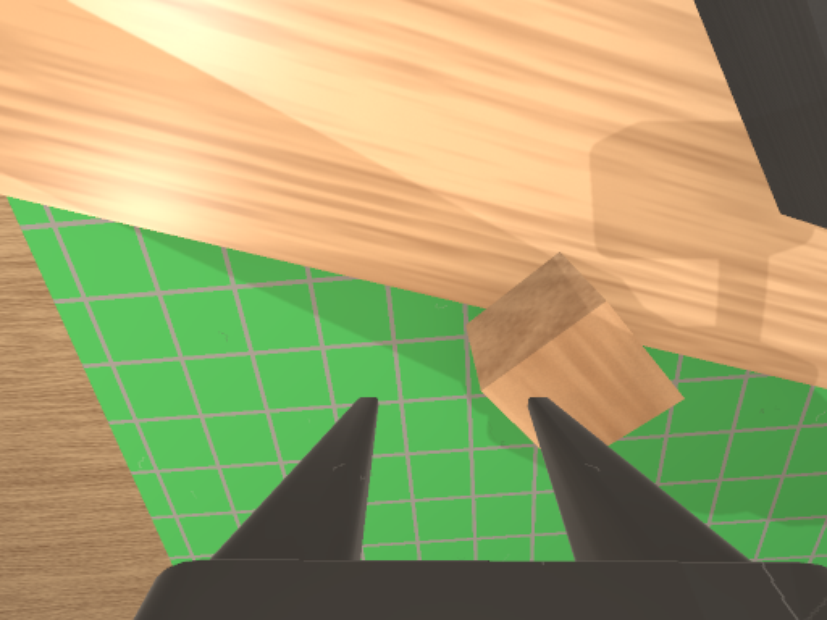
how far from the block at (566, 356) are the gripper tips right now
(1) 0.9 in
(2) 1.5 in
2
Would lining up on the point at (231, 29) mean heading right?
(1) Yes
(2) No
2
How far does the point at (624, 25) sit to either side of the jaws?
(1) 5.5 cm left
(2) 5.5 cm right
2
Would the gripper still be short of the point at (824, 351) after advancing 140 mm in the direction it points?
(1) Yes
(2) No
2
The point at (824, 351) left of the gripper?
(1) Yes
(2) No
2
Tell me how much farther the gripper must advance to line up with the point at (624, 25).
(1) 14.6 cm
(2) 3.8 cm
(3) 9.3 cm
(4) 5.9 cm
4
